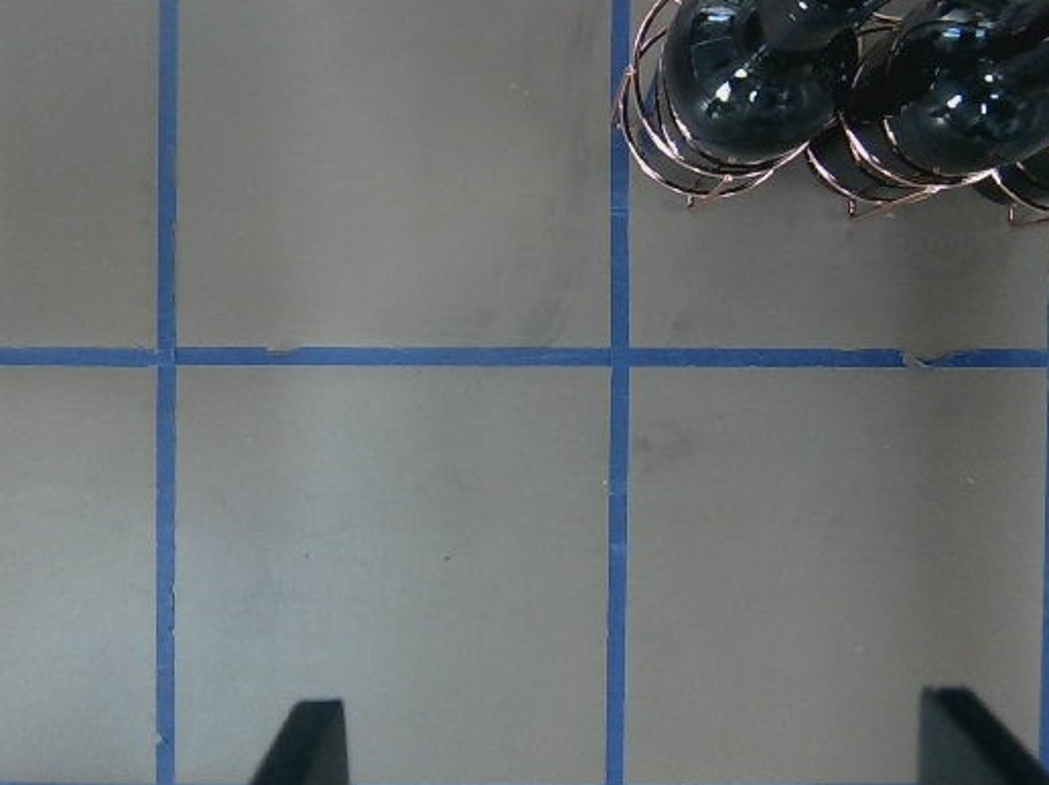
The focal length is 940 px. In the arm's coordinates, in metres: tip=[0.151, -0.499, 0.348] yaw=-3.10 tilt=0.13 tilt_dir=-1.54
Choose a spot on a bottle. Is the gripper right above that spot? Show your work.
Bottle: at (964, 92)
Spot straight below the gripper: (581, 496)
Error right in the picture ~ 0.136 m
Error up in the picture ~ 0.161 m
Picture right, in the arm's axes = (cos(yaw), sin(yaw)) = (cos(-3.10), sin(-3.10)) = (-0.999, -0.042)
Picture up, in the arm's axes = (-sin(yaw), cos(yaw)) = (0.042, -0.999)
Move = error right * picture right + error up * picture up = 0.136 * (-0.999, -0.042) + 0.161 * (0.042, -0.999) = (-0.129, -0.167) m
Goal = tip + move = (0.151, -0.499) + (-0.129, -0.167) = (0.022, -0.666) m
Length of the move = sqrt((-0.129)**2 + (-0.167)**2) = 0.211 m
Lined up (within 0.02 m)? 0.211 >= 0.02, so no
